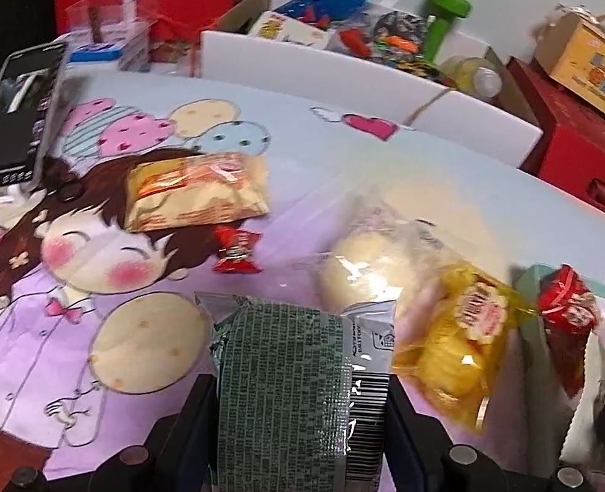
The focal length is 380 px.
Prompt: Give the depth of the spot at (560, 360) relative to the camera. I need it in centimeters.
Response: Close to 20.9cm.

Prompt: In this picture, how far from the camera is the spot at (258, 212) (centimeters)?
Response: Roughly 24.4cm.

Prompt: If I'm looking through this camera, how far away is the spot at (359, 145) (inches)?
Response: The depth is 13.0in.

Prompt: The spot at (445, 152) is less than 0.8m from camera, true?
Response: Yes

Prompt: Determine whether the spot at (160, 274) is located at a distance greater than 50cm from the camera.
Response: No

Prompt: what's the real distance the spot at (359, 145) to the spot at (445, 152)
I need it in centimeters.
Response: Best guess: 9.7cm.

